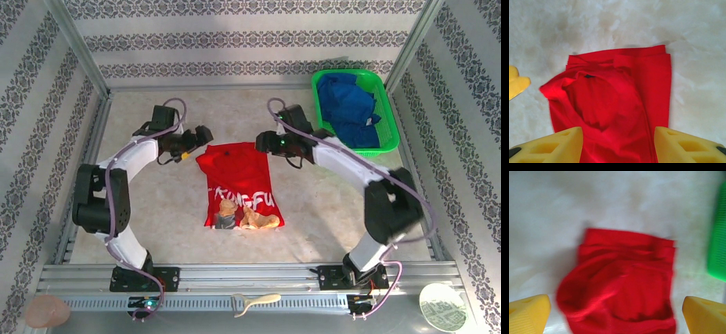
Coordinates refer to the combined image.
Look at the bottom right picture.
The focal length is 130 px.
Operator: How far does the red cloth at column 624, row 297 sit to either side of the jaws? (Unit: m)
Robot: 0.013 m to the right
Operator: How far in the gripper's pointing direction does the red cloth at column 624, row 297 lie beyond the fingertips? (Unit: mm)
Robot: roughly 89 mm
